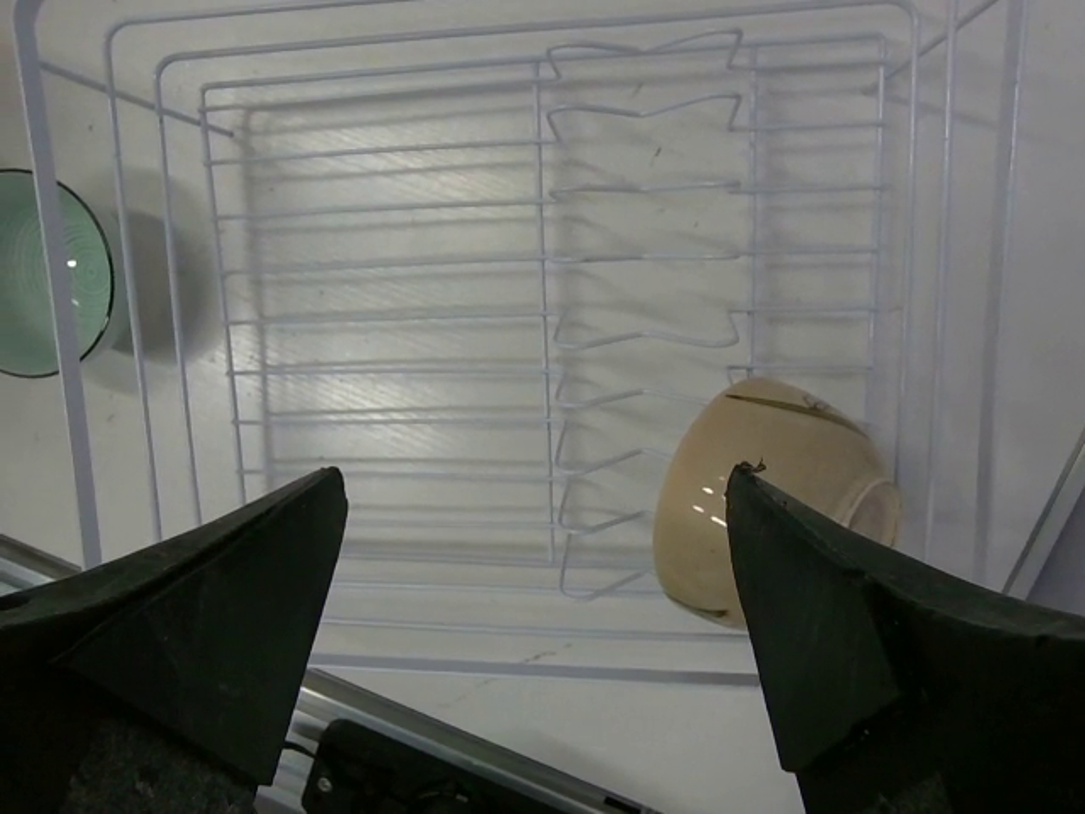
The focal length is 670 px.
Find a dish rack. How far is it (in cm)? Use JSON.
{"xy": [480, 238], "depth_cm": 38.0}
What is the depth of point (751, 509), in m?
0.132
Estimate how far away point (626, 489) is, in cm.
38.9
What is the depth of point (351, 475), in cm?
41.1
